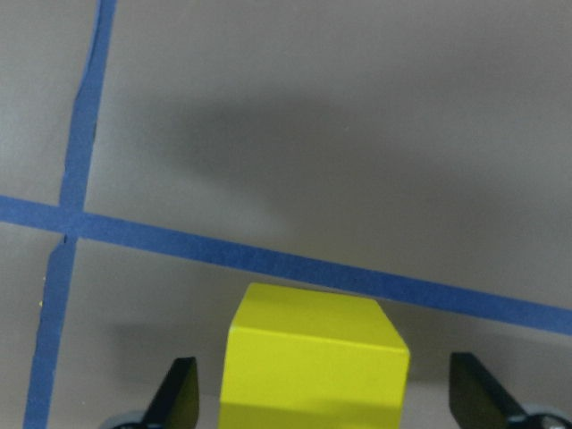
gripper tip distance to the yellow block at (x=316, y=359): 0.053 meters
